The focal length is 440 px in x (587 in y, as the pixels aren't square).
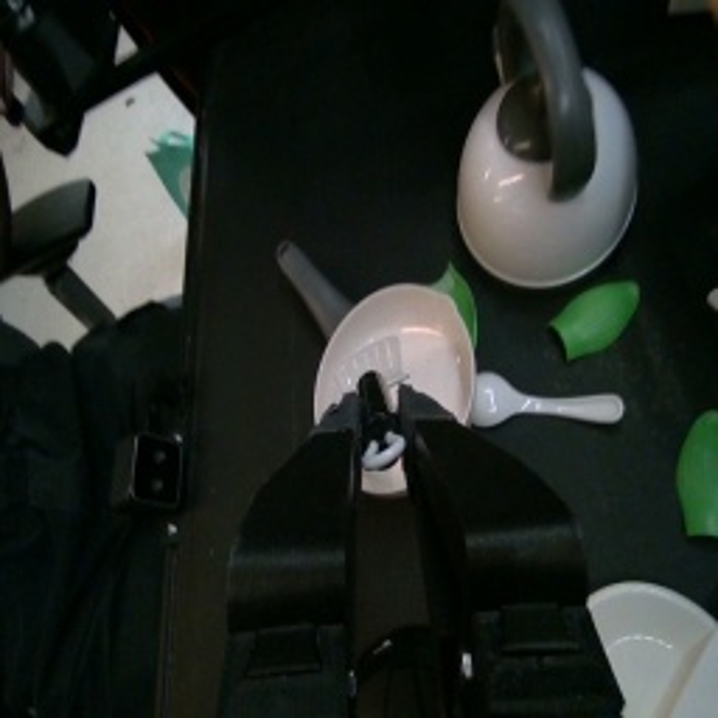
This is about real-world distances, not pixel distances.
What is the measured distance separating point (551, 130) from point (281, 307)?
254 millimetres

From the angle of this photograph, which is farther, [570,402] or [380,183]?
[380,183]

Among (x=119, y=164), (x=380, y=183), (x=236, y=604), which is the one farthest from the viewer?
(x=119, y=164)

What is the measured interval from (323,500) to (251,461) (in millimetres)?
303

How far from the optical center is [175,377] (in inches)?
16.57

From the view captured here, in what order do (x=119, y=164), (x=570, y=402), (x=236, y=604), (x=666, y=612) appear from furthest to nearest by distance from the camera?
(x=119, y=164), (x=570, y=402), (x=666, y=612), (x=236, y=604)

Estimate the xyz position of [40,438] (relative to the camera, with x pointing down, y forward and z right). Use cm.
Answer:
(7.4, 52.7, -38.8)

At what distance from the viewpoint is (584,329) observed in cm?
30.3

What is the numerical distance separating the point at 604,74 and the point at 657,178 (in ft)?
0.308

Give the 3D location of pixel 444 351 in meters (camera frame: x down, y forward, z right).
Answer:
(-0.003, 0.316, 0.060)

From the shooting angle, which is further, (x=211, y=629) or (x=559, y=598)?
(x=211, y=629)

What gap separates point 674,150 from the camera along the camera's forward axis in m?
0.333

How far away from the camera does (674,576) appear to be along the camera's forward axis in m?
0.253

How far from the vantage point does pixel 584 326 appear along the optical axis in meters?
0.304

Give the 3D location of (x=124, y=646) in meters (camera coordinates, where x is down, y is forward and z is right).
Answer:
(0.245, 0.492, -0.267)

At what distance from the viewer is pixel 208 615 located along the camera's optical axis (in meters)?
0.340

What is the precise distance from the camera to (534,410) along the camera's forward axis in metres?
0.304

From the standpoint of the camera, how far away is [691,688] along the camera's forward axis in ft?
0.752

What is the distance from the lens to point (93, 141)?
6.268 ft

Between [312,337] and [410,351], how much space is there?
0.338 ft

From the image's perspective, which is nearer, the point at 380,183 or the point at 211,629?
the point at 211,629

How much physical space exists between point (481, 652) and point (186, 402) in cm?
38.5

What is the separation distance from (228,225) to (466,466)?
1.422 ft
